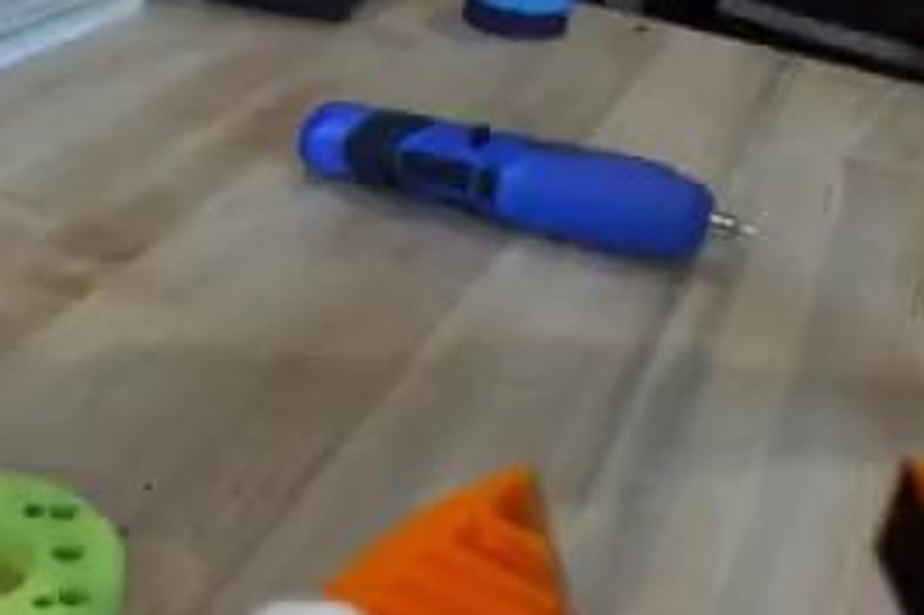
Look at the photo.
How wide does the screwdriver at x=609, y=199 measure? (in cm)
4.2 cm

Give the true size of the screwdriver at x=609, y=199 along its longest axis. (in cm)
23.6 cm

